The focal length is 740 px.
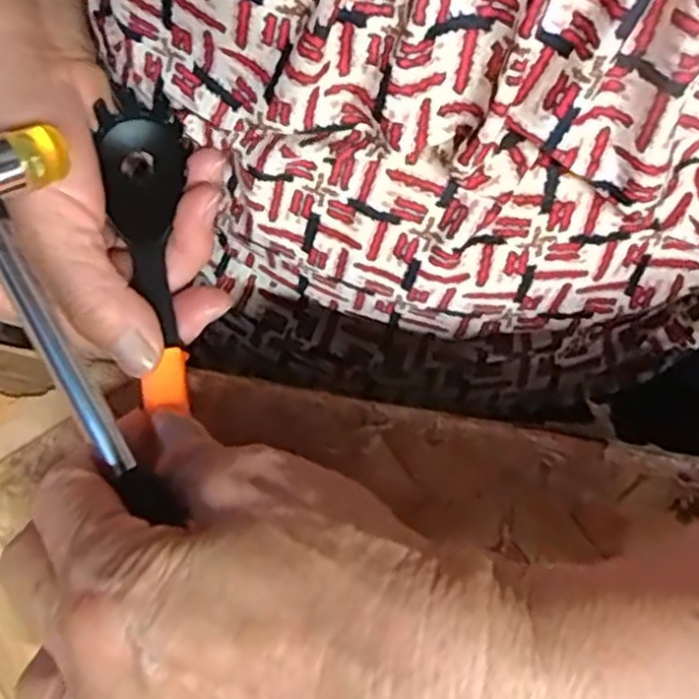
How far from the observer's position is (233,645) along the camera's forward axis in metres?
0.156

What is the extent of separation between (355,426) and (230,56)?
124 millimetres

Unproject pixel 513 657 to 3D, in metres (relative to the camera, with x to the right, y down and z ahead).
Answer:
(0.029, 0.056, 0.149)

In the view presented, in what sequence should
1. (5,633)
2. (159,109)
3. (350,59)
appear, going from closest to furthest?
(350,59) < (5,633) < (159,109)

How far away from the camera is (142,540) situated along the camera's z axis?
0.557 feet

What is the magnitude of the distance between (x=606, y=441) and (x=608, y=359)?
9.7 cm

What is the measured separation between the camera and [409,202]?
0.781 ft

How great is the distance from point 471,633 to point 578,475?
118 millimetres

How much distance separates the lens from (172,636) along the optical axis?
157mm

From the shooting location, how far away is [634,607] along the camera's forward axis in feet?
0.500

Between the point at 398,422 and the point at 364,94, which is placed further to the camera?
the point at 398,422

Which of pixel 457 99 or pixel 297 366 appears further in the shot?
pixel 297 366

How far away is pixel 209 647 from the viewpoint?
0.156m

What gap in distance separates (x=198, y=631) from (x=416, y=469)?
0.354 feet

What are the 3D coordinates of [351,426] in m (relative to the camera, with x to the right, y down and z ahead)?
(0.000, 0.024, 0.250)

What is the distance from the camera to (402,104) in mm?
197

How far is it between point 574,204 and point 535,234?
15 mm

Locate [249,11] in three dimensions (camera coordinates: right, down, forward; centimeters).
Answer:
(-2.6, -9.0, 18.5)

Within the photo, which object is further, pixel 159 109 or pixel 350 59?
pixel 159 109

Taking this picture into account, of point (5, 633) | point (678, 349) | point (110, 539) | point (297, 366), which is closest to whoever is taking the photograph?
point (110, 539)

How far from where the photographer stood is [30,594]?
187 millimetres

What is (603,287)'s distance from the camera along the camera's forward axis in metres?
0.273
